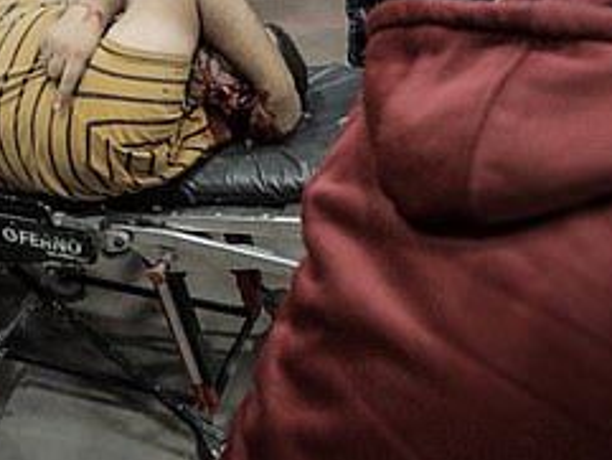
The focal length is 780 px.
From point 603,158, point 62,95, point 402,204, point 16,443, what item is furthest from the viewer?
point 16,443

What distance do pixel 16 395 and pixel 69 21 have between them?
55.8 inches

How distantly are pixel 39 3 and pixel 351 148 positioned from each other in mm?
1575

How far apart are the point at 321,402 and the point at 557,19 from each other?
0.43 m

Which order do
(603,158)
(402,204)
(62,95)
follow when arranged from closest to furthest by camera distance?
1. (603,158)
2. (402,204)
3. (62,95)

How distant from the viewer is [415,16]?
2.50 ft

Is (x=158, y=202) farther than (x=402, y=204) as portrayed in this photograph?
Yes

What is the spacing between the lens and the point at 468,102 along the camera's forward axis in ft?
2.15

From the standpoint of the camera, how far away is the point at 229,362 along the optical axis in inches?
95.8

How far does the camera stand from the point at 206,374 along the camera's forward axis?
2.43 metres

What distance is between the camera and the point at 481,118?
0.64 m

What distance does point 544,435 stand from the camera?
2.26 ft

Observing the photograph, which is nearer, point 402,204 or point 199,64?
point 402,204

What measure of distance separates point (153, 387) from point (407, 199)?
6.27 ft

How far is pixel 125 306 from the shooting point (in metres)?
3.01

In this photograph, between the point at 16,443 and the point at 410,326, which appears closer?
the point at 410,326

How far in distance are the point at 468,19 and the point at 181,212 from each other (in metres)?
1.44

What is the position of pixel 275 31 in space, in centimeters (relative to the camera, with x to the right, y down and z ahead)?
(-9, -56, 218)

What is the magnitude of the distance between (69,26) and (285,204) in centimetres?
72

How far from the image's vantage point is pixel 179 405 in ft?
7.99

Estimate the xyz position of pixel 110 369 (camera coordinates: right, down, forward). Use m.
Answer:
(-0.70, 0.49, 2.73)

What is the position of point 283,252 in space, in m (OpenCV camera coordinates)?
(-0.08, 0.06, 2.34)

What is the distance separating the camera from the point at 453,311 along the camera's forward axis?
2.29 ft
